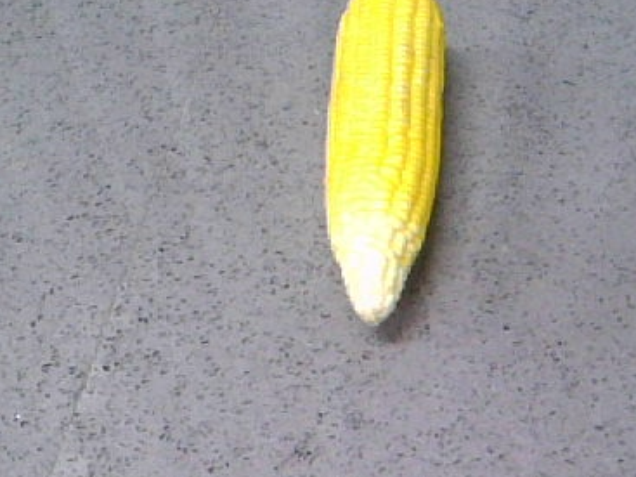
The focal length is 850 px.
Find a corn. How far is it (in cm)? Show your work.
Location: (387, 77)
Opposite edges: (326, 146), (438, 153)
Apparent size = √((438 − 326)² + (153 − 146)²) = 112 px
Actual size ≈ 4.5 cm
Depth = focal length × actual size / apparent size = 850 × 4.5 / 112 = 34.2 cm
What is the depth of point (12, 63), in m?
0.44
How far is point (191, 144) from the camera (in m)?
0.40
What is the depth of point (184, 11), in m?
0.46
